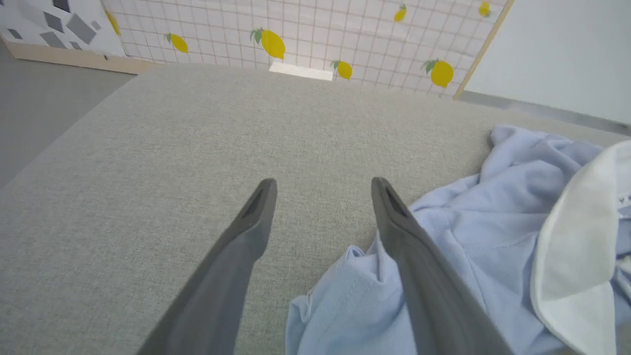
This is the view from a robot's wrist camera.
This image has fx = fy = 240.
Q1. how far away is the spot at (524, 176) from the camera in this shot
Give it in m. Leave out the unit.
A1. 0.202

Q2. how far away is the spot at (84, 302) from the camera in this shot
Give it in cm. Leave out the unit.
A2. 14.3

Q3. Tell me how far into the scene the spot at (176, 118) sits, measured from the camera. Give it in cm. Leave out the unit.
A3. 26.7

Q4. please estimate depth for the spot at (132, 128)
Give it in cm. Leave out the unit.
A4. 25.3

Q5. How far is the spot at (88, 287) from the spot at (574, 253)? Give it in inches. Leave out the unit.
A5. 12.3

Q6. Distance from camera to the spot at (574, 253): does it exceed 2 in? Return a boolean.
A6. true

